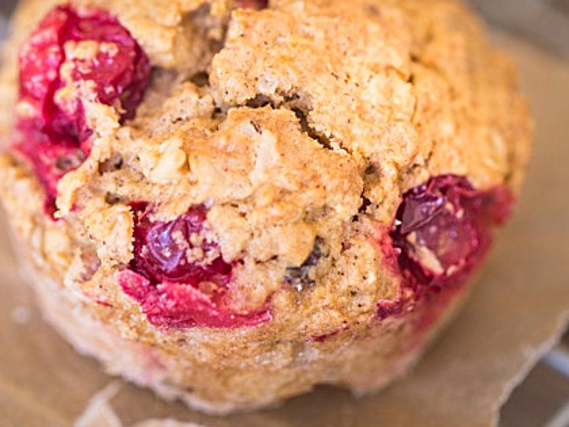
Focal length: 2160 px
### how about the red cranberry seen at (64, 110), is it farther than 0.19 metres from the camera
yes

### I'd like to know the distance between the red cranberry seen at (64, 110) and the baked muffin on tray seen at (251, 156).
0.026 metres

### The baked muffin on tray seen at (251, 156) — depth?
0.267 metres

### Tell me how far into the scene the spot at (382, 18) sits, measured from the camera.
0.283 metres

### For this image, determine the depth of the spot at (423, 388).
0.292 metres

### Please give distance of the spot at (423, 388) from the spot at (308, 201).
0.041 metres

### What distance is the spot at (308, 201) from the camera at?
0.266 metres

